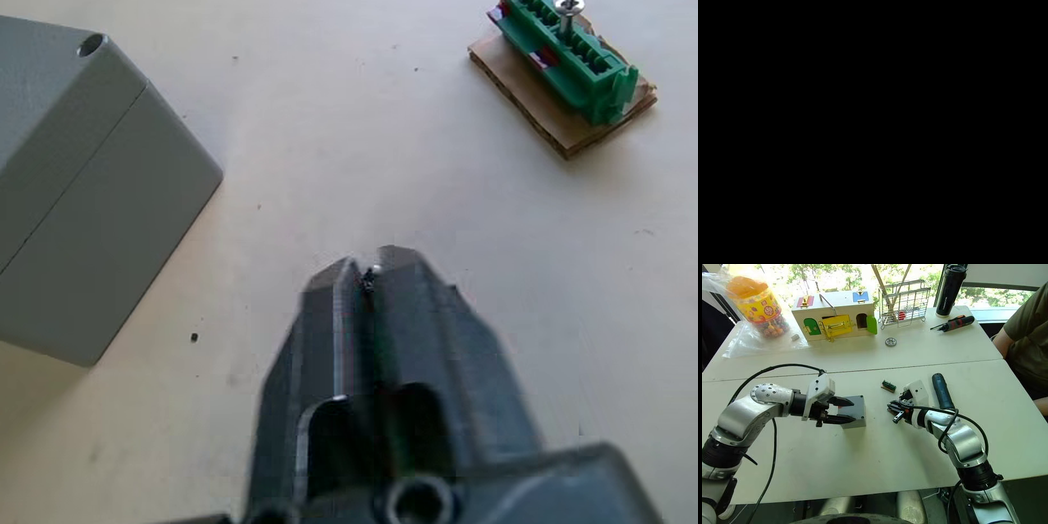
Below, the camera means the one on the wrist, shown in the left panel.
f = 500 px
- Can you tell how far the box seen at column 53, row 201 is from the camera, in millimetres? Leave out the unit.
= 109
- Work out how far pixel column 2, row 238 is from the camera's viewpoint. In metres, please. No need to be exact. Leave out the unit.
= 0.10
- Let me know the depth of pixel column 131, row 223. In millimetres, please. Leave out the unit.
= 129
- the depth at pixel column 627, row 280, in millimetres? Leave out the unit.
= 109
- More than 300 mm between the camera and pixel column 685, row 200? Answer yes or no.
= No
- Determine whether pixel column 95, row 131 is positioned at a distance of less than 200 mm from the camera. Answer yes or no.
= Yes
